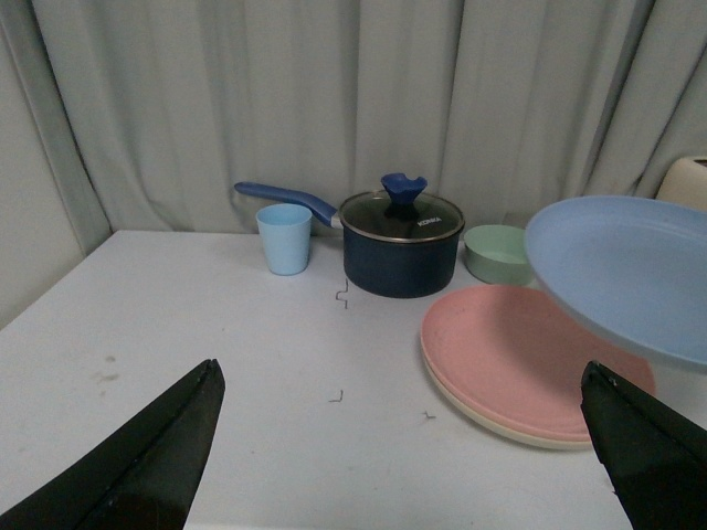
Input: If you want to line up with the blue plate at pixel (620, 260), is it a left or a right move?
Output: Right.
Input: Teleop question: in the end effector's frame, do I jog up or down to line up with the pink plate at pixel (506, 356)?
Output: Down.
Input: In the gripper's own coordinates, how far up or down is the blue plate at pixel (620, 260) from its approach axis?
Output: 13.4 cm down.
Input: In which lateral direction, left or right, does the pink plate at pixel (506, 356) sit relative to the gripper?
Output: Right.
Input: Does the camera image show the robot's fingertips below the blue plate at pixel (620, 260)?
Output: Yes.
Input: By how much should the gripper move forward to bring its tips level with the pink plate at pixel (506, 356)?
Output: 28.6 cm.
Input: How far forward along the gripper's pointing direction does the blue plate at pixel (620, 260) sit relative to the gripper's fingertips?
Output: 29.8 cm.
